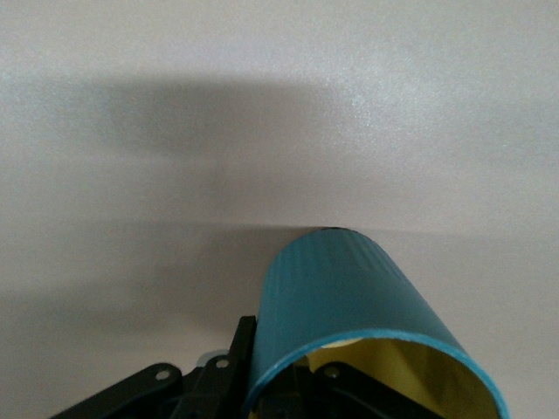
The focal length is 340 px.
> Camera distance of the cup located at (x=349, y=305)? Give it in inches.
That's 4.0 in.
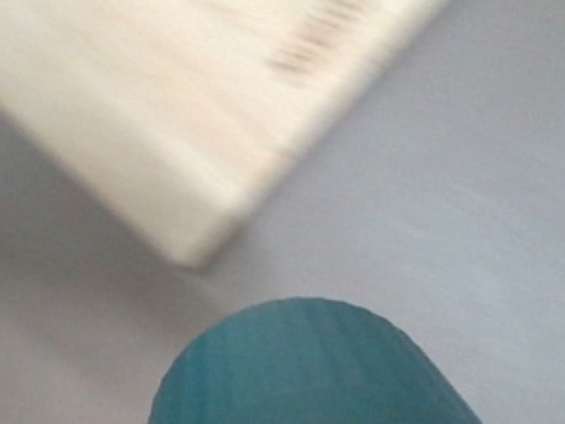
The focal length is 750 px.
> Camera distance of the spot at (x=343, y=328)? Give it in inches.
That's 6.1 in.
